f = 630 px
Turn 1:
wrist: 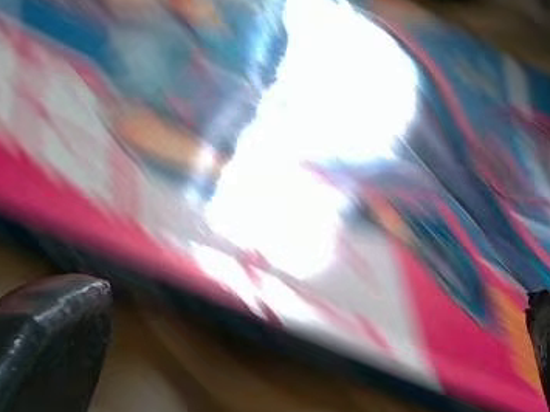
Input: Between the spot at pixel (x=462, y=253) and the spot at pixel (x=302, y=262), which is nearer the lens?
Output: The spot at pixel (x=302, y=262), I think.
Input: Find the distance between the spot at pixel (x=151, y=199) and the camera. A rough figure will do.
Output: Roughly 13 cm.
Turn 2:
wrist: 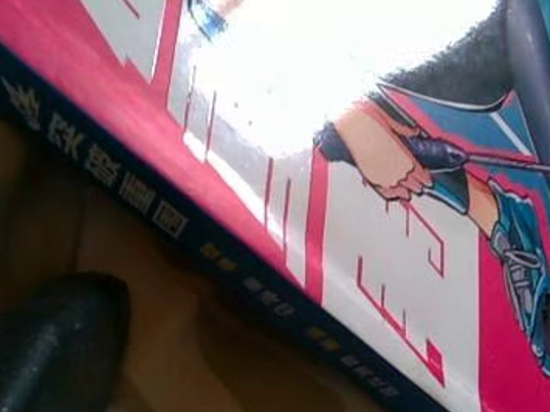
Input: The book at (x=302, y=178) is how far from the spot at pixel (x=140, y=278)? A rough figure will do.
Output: Around 3 cm.
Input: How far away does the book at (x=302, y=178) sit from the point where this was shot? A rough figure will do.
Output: 10 cm.
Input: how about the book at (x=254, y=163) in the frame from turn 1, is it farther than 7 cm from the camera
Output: yes
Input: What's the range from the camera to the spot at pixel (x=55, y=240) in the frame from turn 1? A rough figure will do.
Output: The spot at pixel (x=55, y=240) in the frame from turn 1 sits about 12 cm away.
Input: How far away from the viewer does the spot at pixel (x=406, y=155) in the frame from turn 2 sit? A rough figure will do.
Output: Its depth is about 12 cm.
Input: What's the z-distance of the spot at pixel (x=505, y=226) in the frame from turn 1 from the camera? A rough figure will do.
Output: About 18 cm.
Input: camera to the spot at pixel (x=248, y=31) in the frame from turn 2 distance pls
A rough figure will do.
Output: Around 10 cm.
